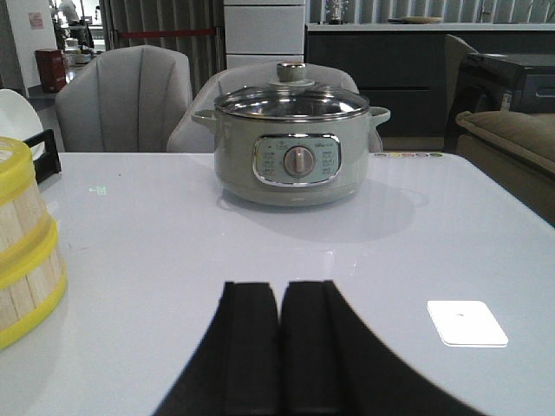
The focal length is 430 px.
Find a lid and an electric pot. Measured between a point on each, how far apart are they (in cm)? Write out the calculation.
Lid: pixel (296, 93), depth ≈ 63.6 cm
Electric pot: pixel (293, 134), depth ≈ 56.0 cm
Offset across the image ≈ 7.3 cm
Depth offset = 63.6 - 56.0 = 7.6 cm
Distance = √(offset across the image² + depth offset²) = √(7.3² + 7.6²) = 10.5 cm
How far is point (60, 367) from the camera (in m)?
0.350
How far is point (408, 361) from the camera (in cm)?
35.0
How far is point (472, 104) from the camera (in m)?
2.054
